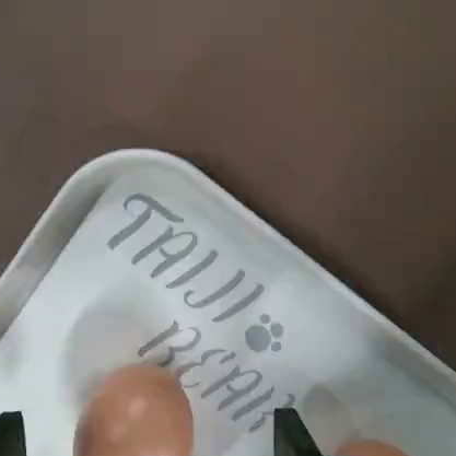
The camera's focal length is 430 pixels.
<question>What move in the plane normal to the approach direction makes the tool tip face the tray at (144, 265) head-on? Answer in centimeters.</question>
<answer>Left 0.4 cm / up 5.3 cm</answer>
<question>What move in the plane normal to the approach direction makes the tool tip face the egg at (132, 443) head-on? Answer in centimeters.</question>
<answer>Left 0.6 cm / down 0.4 cm</answer>
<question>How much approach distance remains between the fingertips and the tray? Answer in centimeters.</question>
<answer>1.5 cm</answer>
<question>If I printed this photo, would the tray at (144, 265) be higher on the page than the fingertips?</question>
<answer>Yes</answer>
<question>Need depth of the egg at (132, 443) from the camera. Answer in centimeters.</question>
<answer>14.3 cm</answer>
